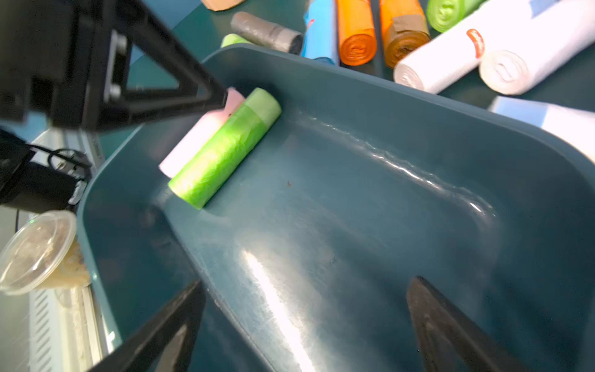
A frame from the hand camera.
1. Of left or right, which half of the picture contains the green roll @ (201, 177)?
left
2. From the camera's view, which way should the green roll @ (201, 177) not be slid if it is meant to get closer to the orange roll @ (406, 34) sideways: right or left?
left
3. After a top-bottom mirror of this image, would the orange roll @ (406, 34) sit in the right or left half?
right
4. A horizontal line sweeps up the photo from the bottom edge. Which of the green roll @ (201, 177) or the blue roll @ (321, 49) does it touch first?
the green roll
